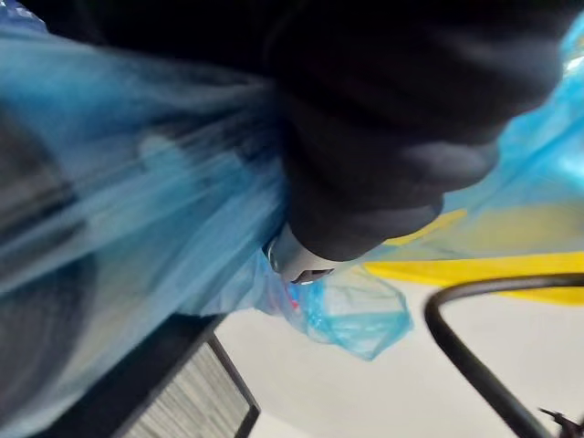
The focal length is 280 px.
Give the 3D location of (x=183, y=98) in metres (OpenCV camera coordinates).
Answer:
(-0.033, -0.038, 0.081)

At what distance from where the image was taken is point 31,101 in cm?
6.4

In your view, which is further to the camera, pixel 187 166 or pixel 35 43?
pixel 187 166

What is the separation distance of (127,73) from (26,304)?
0.221ft

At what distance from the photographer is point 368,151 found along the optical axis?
63 mm

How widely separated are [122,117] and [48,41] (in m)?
0.02

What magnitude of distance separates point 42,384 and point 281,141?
0.344 feet

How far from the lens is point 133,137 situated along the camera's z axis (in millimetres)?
78

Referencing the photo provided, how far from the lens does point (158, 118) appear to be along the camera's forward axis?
0.08 metres

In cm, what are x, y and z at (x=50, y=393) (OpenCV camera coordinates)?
(-7.0, 4.7, 7.8)

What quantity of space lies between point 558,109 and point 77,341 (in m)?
0.25

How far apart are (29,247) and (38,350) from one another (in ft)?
0.10

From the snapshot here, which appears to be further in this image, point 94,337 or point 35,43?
point 94,337

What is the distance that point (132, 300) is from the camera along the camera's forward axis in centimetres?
9.7

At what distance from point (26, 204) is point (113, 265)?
3.0 centimetres

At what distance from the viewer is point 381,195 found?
2.83 inches

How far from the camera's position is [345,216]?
84mm

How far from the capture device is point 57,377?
81mm

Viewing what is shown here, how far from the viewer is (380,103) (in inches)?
2.16

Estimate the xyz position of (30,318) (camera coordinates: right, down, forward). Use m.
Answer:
(-0.073, 0.025, 0.075)
